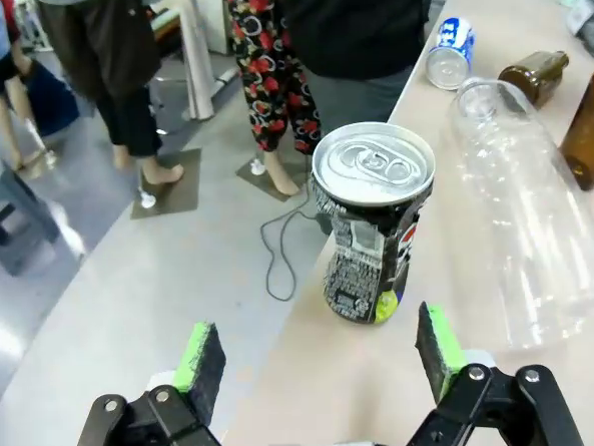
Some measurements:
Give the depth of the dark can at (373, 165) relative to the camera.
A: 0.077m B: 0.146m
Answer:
B: 0.146m
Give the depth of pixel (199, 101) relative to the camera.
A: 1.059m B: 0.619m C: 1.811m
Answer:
C: 1.811m
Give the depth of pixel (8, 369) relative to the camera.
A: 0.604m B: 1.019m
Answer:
B: 1.019m
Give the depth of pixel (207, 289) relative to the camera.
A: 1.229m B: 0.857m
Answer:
A: 1.229m
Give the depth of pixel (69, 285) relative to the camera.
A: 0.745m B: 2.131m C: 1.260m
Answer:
C: 1.260m
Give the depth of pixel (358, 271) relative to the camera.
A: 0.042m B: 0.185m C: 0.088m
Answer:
B: 0.185m
